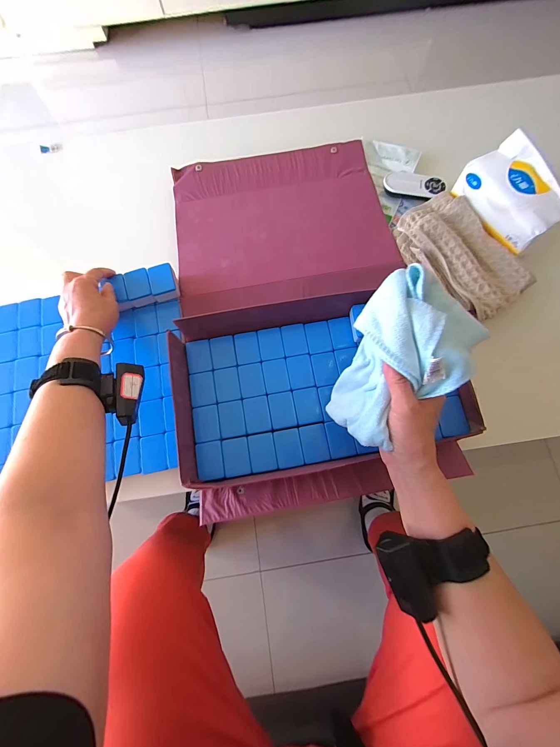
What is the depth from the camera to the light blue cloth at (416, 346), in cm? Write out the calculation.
Edge pixels: (456, 300), (334, 422)
True size parallel to the image plane ≈ 18.0 cm
Size in the image = sqrt((456 - 334)^2 + (422 - 300)^2) = 173 px
Focal length ≈ 290 px
Depth = focal length * true size / size in the image = 290 * 18.0 / 173 = 30.2 cm
